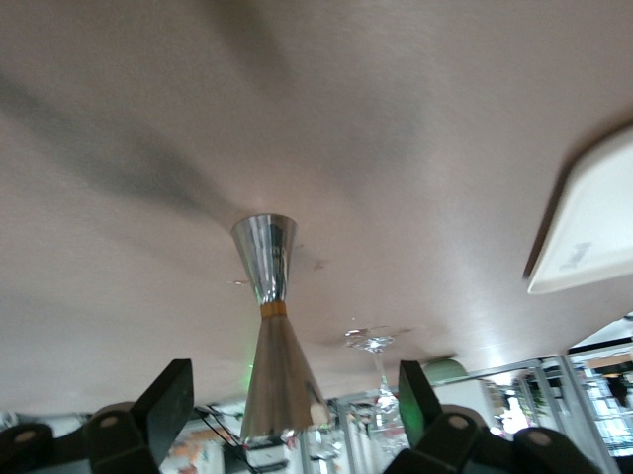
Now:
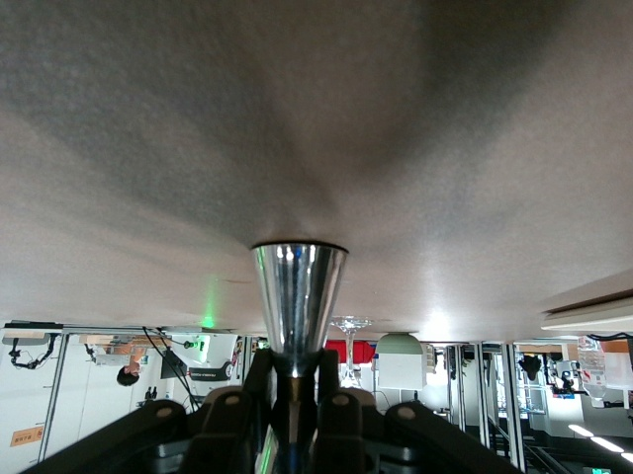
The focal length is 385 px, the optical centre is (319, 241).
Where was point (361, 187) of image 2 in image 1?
[263, 150]
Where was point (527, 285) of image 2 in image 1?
[462, 234]
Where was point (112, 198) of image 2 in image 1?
[139, 194]
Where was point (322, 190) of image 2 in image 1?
[245, 157]
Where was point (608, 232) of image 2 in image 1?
[439, 154]
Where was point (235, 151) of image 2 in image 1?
[190, 139]
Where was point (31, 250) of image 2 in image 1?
[95, 269]
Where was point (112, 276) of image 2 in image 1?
[152, 298]
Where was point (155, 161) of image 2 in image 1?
[155, 156]
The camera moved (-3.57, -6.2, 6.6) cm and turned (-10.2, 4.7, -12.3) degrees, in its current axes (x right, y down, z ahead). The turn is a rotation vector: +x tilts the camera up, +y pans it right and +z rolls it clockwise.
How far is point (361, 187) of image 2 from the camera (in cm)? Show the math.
In image 1: (263, 150)
Lens distortion: small
Without the rotation = (263, 150) rotated by (10.2, -4.7, 12.3) degrees = (256, 58)
Disparity in y = 58 - 187 = -129 px
Pixels from centre = 58 - 241 = -183 px
Depth = (focal length × move down - pixels from centre × move ahead) / disparity = (385 × (-6.2) - (-183) × 6.6) / (-129) = (-2387 - (-1207.8)) / (-129) = -1179.2 / (-129) = 9.1 cm
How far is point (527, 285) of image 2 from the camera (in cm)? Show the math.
In image 1: (462, 234)
Lens distortion: small
Without the rotation = (462, 234) rotated by (10.2, -4.7, 12.3) degrees = (434, 193)
Disparity in x = 434 - 527 = -93 px
Pixels from centre = 434 - 319 = 115 px
Depth = (focal length × move right - pixels from centre × move ahead) / disparity = (385 × (-3.57) - 115 × 6.6) / (-93) = (-1374.45 - 759) / (-93) = -2133.45 / (-93) = 22.9 cm
